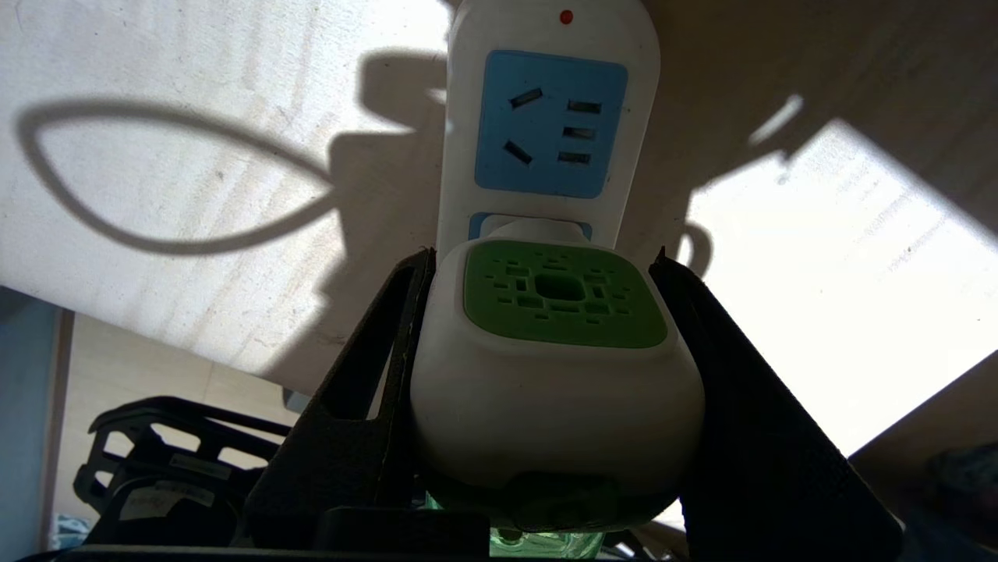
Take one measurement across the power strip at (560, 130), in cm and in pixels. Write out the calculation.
Physical span ≈ 4.5 cm
Edge pixels: (447, 123), (643, 136)
Span in pixels = √((643 - 447)² + (136 - 123)²) = 196 px
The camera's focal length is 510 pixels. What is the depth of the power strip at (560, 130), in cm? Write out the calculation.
Distance from the camera = focal length × physical span / span in pixels = 510 × 4.5 / 196 = 11.7 cm
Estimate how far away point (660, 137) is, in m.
0.17
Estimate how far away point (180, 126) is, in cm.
16.4
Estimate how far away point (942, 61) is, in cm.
15.5
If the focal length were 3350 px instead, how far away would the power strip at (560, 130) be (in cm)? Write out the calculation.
Distance from the camera = focal length × physical span / span in pixels = 3350 × 4.5 / 196 = 76.9 cm
